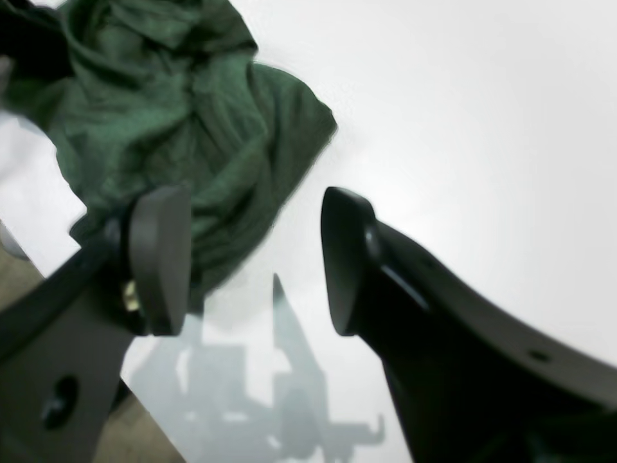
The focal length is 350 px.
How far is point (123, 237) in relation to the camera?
8.1cm

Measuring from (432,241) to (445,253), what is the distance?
11mm

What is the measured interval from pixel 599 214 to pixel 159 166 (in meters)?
0.27

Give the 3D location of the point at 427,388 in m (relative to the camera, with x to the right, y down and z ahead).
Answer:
(0.023, 0.031, 0.072)

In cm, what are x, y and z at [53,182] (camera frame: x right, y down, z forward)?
(-20.1, -3.8, 25.7)

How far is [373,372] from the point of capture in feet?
0.74

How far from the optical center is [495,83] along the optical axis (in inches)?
9.99

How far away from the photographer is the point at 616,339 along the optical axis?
0.22 m

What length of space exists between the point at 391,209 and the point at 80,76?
0.750ft

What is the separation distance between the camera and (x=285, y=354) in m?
0.23

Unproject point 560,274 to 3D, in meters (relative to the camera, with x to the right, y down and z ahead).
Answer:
(0.150, 0.026, 0.228)

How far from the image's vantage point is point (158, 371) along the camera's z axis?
0.741 ft

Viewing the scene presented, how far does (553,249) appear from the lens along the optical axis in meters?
0.23

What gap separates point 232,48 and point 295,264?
0.15 meters

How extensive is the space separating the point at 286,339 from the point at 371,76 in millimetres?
193

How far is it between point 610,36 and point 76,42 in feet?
1.17

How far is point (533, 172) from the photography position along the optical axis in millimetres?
241

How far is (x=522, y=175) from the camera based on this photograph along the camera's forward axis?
0.24 metres
